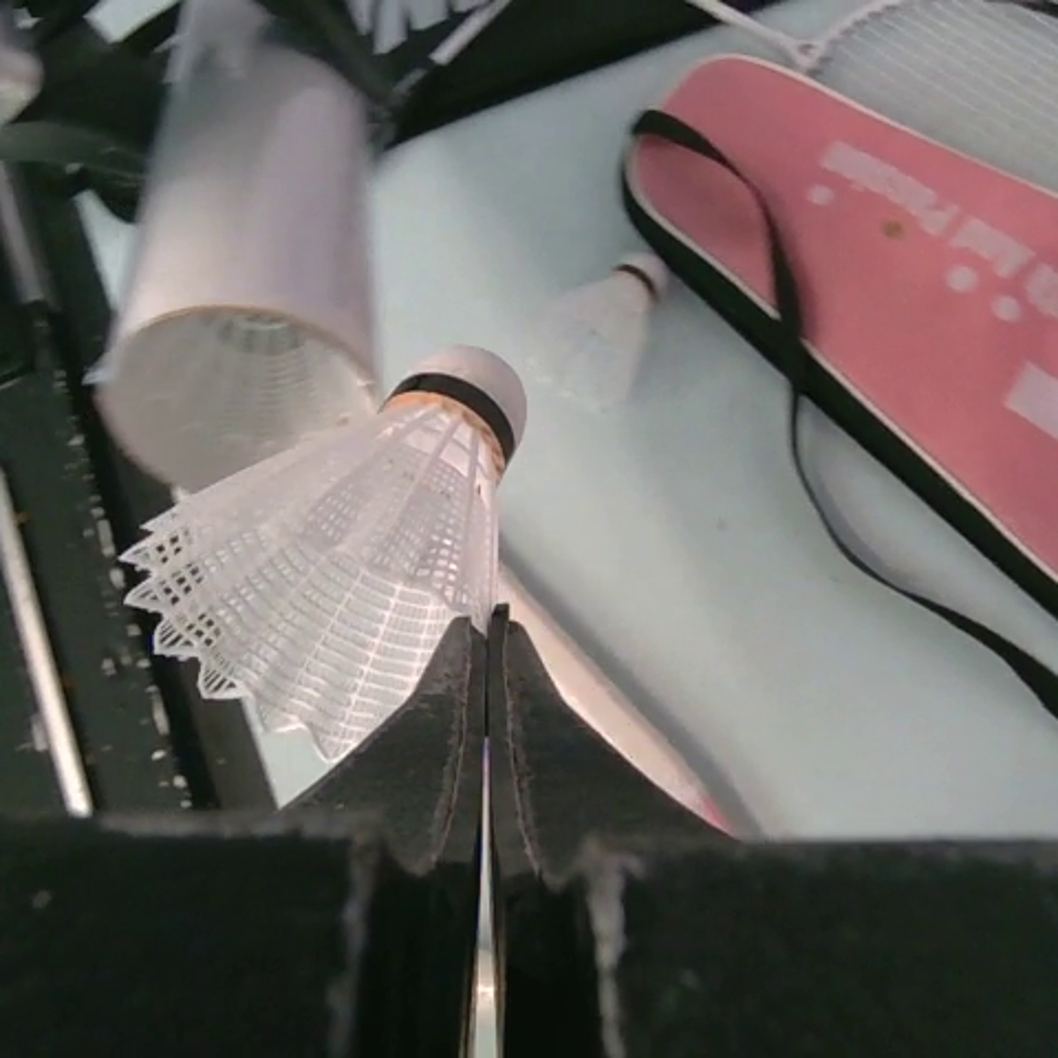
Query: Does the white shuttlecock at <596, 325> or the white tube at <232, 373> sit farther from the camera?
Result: white shuttlecock
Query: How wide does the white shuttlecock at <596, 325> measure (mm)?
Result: 49
